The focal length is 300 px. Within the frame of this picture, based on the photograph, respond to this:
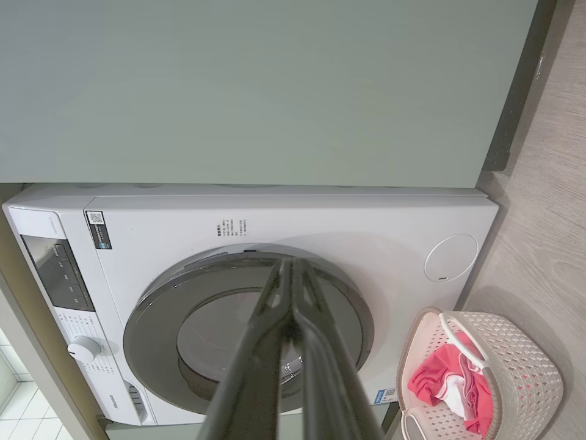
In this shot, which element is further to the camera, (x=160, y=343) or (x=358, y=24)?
(x=160, y=343)

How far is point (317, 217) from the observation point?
50.6cm

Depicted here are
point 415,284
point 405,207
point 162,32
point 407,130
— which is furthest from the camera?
point 415,284

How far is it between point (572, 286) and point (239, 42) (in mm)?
601

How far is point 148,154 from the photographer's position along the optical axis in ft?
1.446

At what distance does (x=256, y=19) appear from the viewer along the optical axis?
39.2 cm

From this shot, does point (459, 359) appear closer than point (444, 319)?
No

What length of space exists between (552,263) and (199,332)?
0.648 metres

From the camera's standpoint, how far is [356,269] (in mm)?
567

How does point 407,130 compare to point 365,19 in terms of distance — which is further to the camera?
point 407,130

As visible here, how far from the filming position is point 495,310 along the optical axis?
585 mm

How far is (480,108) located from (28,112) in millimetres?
653

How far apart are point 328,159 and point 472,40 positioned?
260 millimetres

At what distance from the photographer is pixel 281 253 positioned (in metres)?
0.512

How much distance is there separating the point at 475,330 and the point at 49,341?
2.691ft

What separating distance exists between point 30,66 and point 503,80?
2.171ft

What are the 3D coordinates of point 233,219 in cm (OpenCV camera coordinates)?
(-9.6, -0.1, 48.5)

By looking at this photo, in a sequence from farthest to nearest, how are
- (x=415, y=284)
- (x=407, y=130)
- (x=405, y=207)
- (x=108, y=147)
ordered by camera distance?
(x=415, y=284), (x=405, y=207), (x=407, y=130), (x=108, y=147)

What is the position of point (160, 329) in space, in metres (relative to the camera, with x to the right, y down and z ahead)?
(-0.243, 0.200, 0.529)

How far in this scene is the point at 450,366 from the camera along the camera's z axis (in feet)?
2.016

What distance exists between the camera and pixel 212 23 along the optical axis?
1.271 feet

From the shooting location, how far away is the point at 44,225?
461 millimetres

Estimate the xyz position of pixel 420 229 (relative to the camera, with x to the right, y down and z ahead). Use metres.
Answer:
(0.234, 0.018, 0.549)
